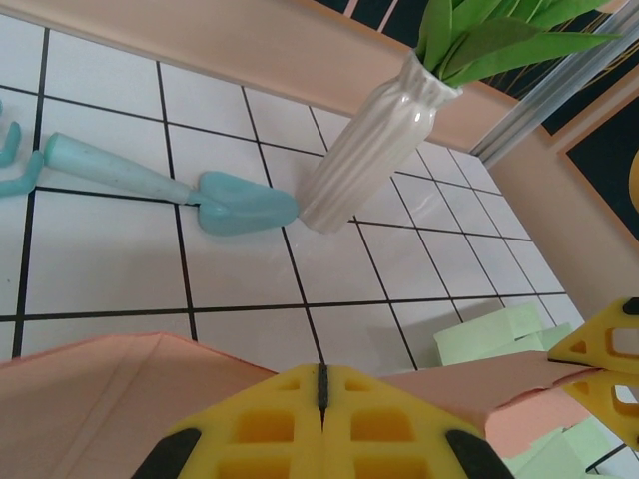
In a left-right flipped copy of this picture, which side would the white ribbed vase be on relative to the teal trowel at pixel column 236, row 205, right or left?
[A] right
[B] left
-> [B]
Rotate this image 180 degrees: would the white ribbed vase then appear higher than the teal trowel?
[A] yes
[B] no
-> [B]
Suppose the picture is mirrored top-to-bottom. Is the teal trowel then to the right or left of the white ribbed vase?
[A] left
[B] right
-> [A]
